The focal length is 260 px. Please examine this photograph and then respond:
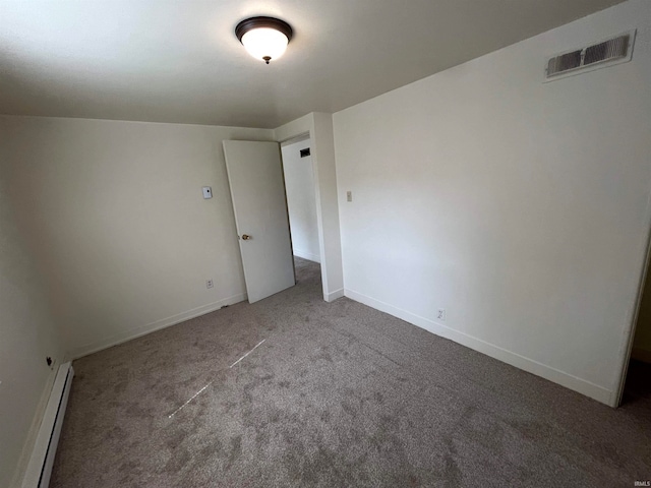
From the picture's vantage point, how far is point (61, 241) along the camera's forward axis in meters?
2.40

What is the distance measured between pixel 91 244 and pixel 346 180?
2677mm

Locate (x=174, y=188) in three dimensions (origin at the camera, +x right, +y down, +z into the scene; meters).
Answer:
(-1.69, -0.62, 2.93)

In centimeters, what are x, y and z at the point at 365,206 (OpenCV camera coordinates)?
(45, -41, 290)

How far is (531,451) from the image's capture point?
139cm

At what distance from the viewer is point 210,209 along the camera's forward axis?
3.20 m

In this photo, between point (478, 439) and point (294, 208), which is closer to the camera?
point (478, 439)

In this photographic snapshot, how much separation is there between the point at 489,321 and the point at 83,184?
3.80 meters

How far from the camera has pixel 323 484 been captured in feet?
4.25

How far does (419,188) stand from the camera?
2.35m

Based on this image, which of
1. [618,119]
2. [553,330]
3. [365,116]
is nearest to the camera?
[618,119]

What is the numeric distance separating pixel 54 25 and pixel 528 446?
3087 millimetres

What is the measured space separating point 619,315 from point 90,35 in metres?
3.18

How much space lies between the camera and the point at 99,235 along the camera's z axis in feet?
8.40

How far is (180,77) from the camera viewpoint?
5.78 feet

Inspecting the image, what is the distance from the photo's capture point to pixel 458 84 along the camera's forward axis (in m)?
1.96

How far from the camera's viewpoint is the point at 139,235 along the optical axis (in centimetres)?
277

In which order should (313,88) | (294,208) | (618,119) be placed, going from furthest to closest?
(294,208) → (313,88) → (618,119)

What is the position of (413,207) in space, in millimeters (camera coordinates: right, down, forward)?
(822, -337, 2438)

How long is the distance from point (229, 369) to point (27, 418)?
3.78 ft

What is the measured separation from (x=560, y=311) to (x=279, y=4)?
2393mm

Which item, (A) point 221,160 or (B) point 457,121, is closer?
(B) point 457,121

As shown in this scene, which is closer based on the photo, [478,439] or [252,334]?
[478,439]
